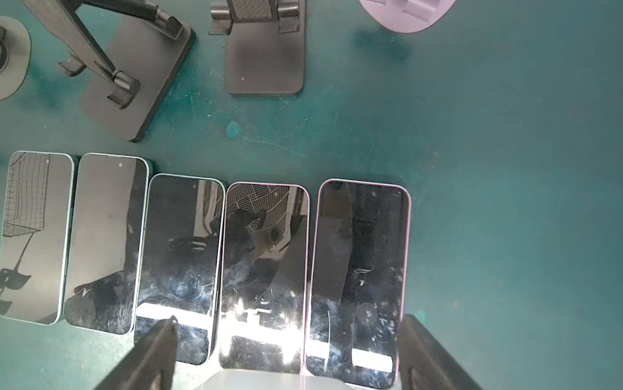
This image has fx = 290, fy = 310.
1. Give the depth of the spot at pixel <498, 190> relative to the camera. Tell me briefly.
The camera is 239 mm from the spot at pixel <498, 190>.
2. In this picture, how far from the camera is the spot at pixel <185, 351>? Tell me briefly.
The camera is 253 mm from the spot at pixel <185, 351>.
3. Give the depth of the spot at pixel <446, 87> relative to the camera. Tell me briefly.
The camera is 240 mm from the spot at pixel <446, 87>.
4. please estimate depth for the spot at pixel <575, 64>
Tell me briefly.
Close to 234 mm.
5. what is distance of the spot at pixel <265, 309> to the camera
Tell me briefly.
Roughly 247 mm.
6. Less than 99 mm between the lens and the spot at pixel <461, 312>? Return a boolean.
False
